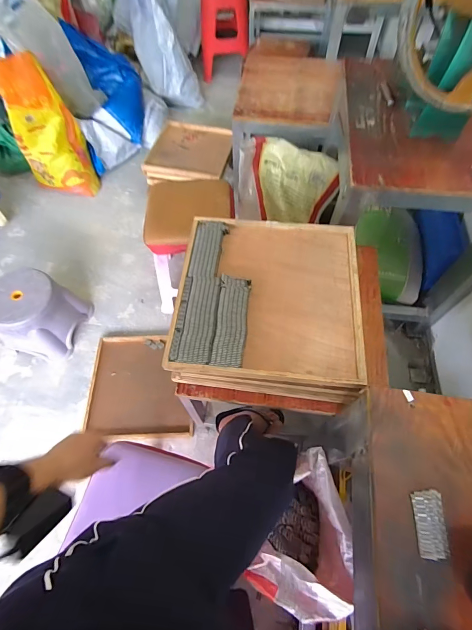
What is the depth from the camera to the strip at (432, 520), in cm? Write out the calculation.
Opposite edges: (425, 489), (436, 561)
Real span across the view ≈ 10.0 cm
Span in pixels = √((436 − 425)² + (561 − 489)²) = 73 px
Focal length ≈ 330 px
Distance from the camera = focal length × real span / span in pixels = 330 × 10.0 / 73 = 45.2 cm
